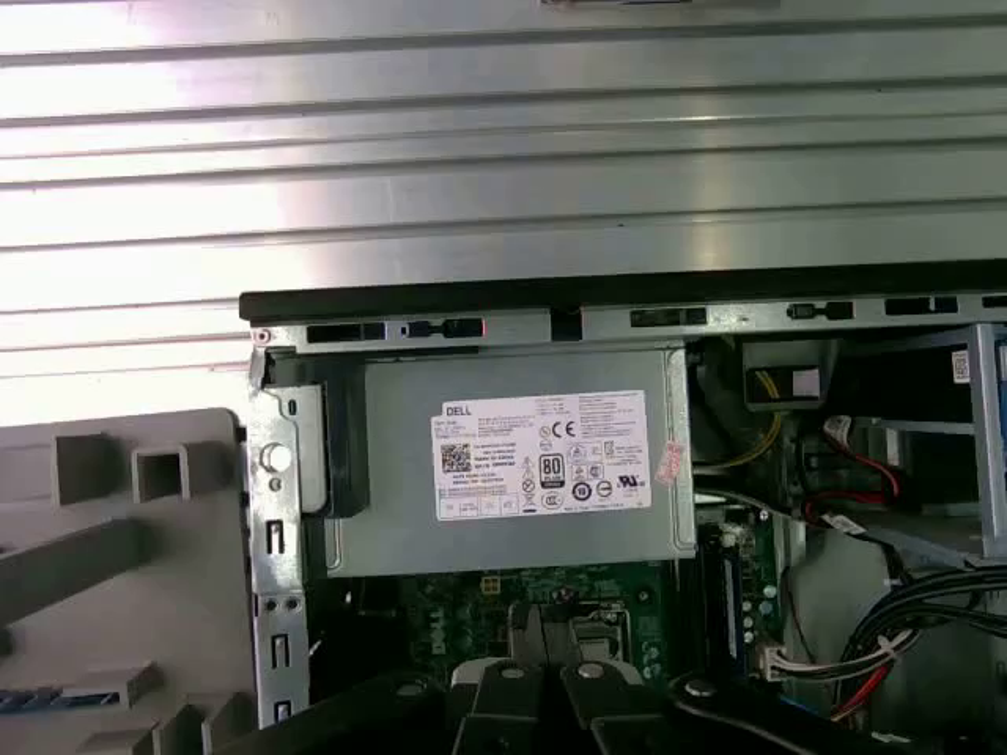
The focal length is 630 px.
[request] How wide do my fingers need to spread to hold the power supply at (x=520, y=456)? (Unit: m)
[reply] Around 0.108 metres across.
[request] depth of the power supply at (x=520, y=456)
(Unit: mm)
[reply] Roughly 225 millimetres from the viewpoint.
